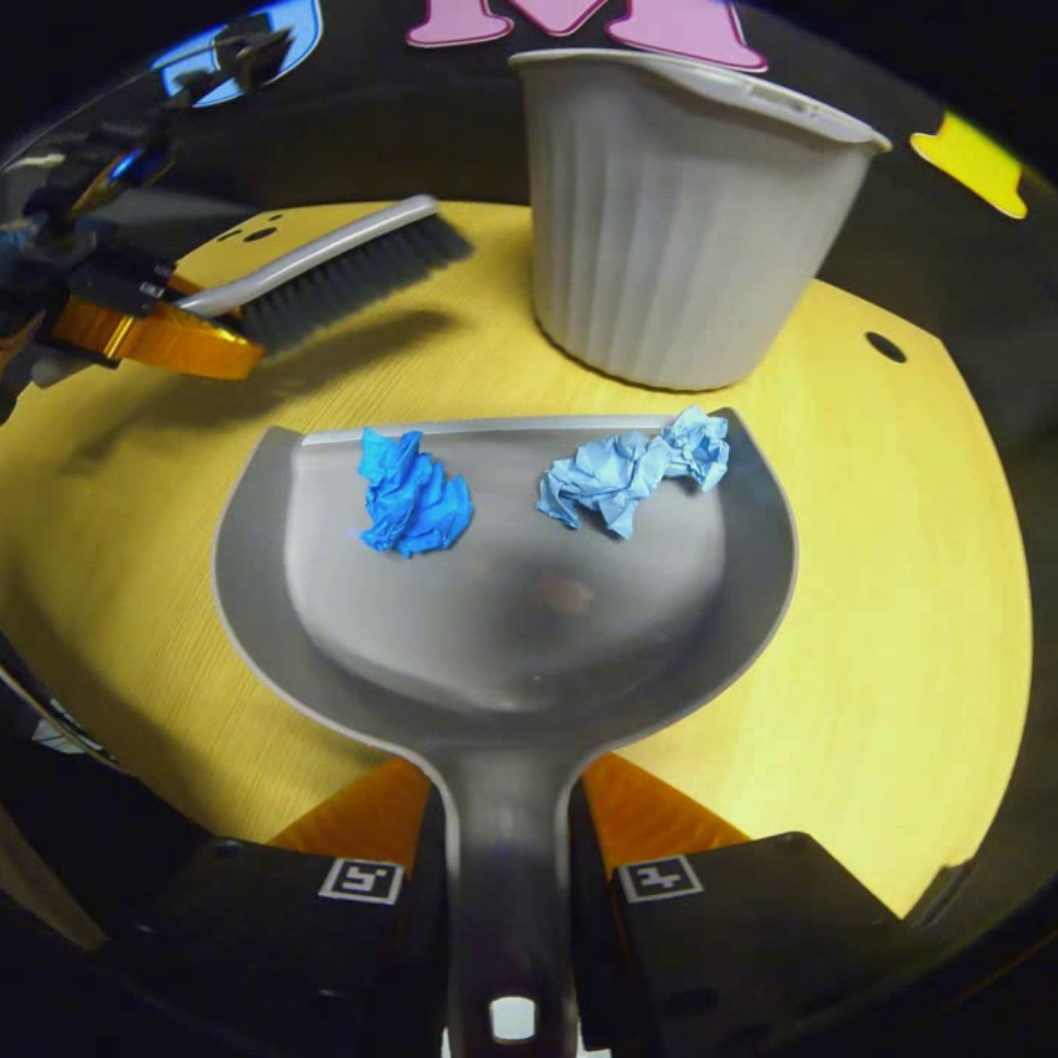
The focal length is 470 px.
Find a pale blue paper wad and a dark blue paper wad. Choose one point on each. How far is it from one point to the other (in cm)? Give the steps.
Pale blue paper wad: at (635, 472), depth ≈ 18.3 cm
Dark blue paper wad: at (413, 497), depth ≈ 18.7 cm
Gap across the image ≈ 9.1 cm
Depth gap = 18.7 - 18.3 = 0.4 cm
Total distance = sqrt(gap across the image^2 + depth gap^2) = sqrt(9.1^2 + 0.4^2) = 9.1 cm
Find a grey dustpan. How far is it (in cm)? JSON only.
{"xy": [510, 617], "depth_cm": 17.9}
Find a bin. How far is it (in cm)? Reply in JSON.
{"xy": [679, 221], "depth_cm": 14.0}
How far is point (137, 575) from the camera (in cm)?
21.2
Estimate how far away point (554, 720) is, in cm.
15.1
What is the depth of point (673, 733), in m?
0.168
